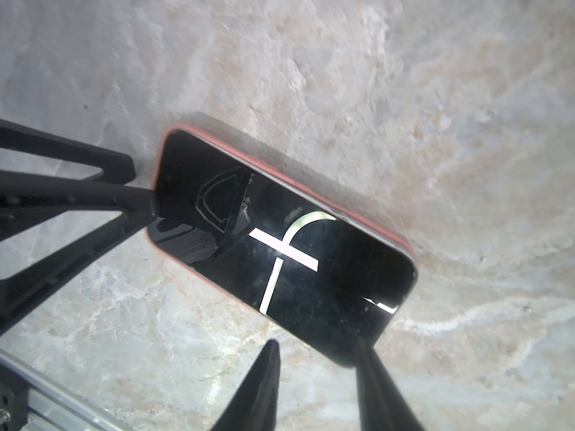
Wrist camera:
finger alignment to the phone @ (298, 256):
0.9 cm left and 0.9 cm up
approach-axis distance from fingertips to the phone:
4.7 cm
